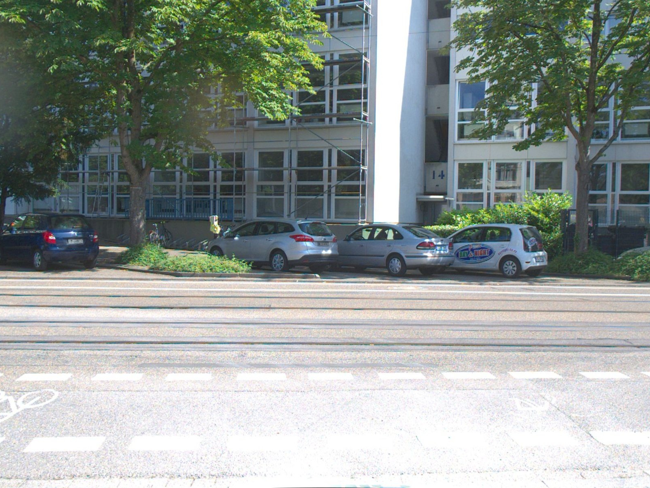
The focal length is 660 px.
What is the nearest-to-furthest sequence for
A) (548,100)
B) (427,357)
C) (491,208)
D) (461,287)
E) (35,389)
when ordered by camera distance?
(35,389) → (427,357) → (461,287) → (548,100) → (491,208)

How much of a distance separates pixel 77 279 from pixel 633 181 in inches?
1168

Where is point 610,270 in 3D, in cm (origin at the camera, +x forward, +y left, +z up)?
(1902, -827, -72)

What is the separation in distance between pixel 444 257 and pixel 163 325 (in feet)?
34.7

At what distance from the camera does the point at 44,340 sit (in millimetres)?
7934

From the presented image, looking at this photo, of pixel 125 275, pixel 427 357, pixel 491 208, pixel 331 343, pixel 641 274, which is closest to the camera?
pixel 427 357

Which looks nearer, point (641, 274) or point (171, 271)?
point (171, 271)

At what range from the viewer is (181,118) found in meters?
22.2

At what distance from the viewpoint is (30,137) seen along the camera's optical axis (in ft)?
74.8

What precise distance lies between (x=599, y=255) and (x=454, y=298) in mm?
9109

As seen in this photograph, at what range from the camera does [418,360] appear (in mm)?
7326

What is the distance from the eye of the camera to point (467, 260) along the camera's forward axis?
19.2 metres

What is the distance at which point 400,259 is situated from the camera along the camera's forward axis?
18.1 metres

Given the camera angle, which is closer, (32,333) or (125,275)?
(32,333)

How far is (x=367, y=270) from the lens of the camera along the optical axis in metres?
20.5

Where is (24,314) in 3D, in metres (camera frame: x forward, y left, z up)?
(9.95, 4.56, -1.02)

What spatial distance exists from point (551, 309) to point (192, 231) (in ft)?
61.7

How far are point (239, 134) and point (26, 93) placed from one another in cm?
1085

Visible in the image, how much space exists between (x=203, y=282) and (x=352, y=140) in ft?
40.3

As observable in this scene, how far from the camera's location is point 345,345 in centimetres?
801

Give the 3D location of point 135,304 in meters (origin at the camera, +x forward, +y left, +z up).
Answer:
(11.36, 3.27, -1.00)

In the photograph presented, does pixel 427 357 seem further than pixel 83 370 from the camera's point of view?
Yes

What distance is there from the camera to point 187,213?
30.1 metres
